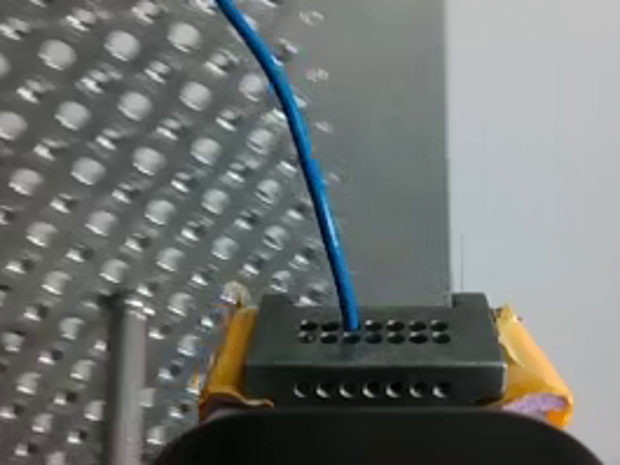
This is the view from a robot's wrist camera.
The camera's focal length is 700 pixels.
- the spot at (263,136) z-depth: 10.1 inches.
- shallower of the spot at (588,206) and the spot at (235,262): The spot at (235,262).
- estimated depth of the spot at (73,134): 9.6 inches.
